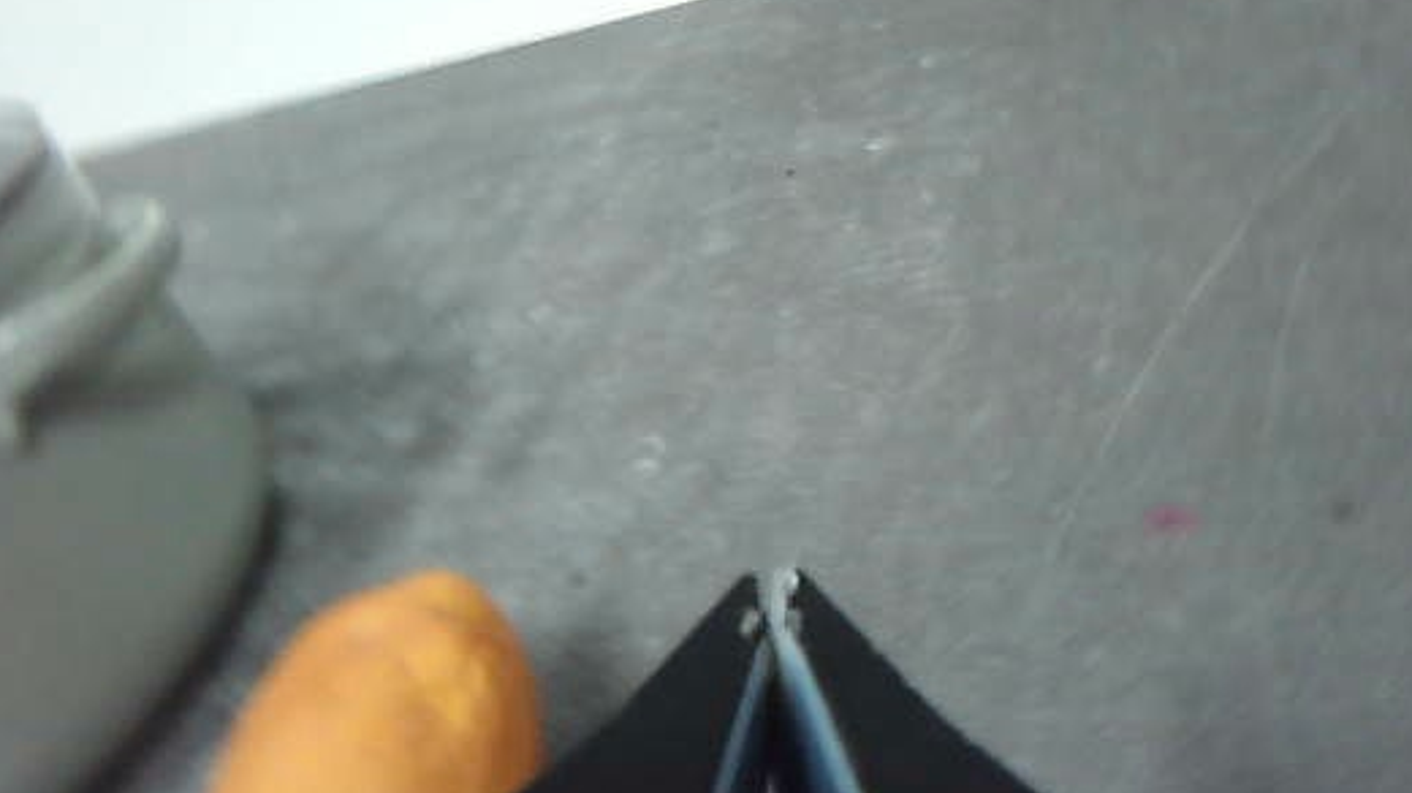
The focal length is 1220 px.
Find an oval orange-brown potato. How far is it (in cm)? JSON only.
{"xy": [392, 723], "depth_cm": 22.1}
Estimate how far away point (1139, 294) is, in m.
0.370
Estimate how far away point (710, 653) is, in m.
0.108
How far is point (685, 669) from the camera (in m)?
0.104
